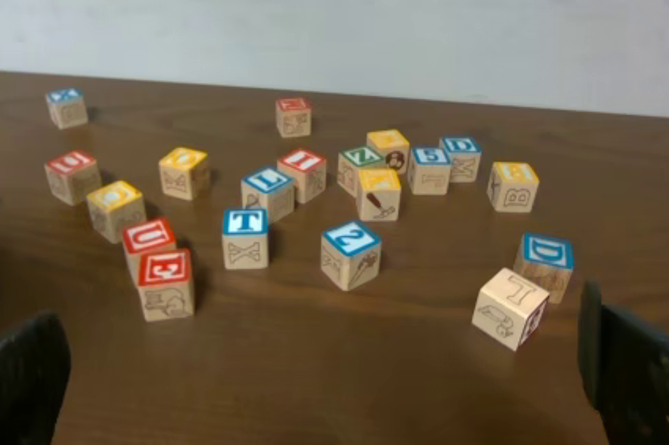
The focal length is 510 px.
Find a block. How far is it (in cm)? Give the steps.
Position in the image: (510, 297)
Endpoints: (492, 336), (525, 279)
Size in pixels = sqrt((525 - 492)^2 + (336 - 279)^2) = 66 px
True size ≈ 4.0 cm
Depth = focal length * true size / size in pixels = 510 * 4.0 / 66 = 30.9 cm
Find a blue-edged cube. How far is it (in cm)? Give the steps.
Position in the image: (246, 222)
Endpoints: (245, 209), (245, 268)
Size in pixels = 268 - 209 = 59 px
True size ≈ 4.0 cm
Depth = focal length * true size / size in pixels = 510 * 4.0 / 59 = 34.6 cm
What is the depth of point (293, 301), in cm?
33.1
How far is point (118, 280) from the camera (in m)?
0.342
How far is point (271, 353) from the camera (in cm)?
29.6
